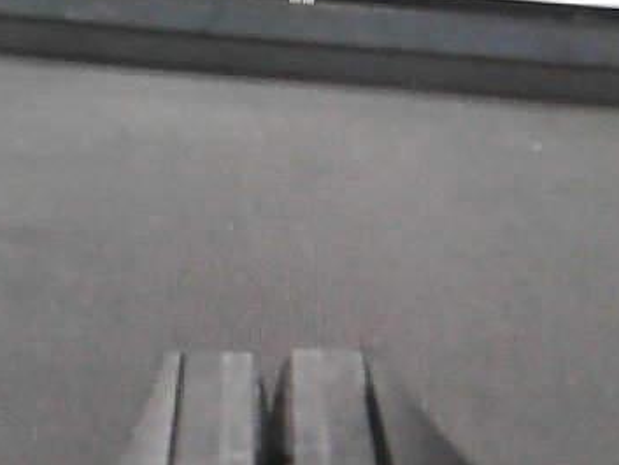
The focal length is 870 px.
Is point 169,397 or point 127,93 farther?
point 127,93

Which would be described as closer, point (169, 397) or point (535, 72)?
point (169, 397)

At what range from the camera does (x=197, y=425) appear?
0.09m

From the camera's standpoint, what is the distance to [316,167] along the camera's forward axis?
689 millimetres

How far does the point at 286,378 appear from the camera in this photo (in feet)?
0.37

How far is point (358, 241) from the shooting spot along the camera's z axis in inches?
22.22

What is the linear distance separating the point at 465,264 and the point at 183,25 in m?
0.49

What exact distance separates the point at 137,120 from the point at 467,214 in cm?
30.9

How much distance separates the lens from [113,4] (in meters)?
0.91

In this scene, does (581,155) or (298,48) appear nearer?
(581,155)

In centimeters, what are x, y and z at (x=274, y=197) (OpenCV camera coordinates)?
(-2.5, -2.5, 62.1)

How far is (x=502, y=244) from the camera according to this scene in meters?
0.58

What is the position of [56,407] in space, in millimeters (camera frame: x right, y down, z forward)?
(-108, 75, 373)

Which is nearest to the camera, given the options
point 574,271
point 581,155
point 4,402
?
point 4,402

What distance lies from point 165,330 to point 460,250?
0.22m

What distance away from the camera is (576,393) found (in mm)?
426

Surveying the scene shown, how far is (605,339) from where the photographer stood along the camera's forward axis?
1.565 ft

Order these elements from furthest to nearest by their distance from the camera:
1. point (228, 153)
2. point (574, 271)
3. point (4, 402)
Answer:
point (228, 153), point (574, 271), point (4, 402)

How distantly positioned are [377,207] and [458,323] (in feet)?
0.53

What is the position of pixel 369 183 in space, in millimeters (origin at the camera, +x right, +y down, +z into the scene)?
(46, -38, 667)

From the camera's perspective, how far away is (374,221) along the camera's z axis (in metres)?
0.60

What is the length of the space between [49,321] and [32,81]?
1.521 ft

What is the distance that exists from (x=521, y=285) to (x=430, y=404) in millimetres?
150
